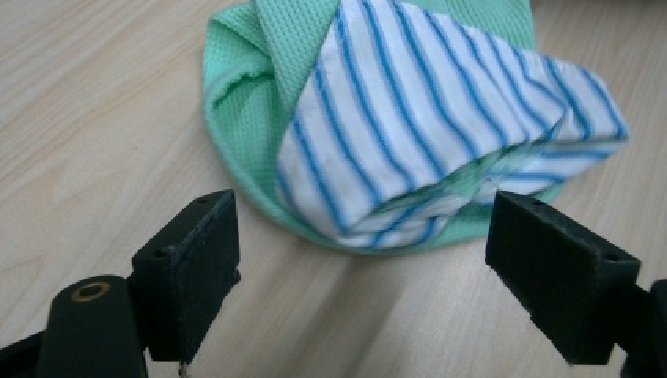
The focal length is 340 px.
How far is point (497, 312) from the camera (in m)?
0.139
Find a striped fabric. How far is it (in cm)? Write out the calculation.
Location: (438, 114)
Endpoints: (302, 94), (544, 187)
Apparent size = sqrt((544 - 302)**2 + (187 - 94)**2) = 259 px
Actual size ~ 10.9 cm
Distance = focal length * actual size / apparent size = 340 * 10.9 / 259 = 14.3 cm
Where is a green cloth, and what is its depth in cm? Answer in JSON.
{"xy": [268, 33], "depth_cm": 14.8}
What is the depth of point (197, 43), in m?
0.166
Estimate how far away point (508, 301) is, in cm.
14.1
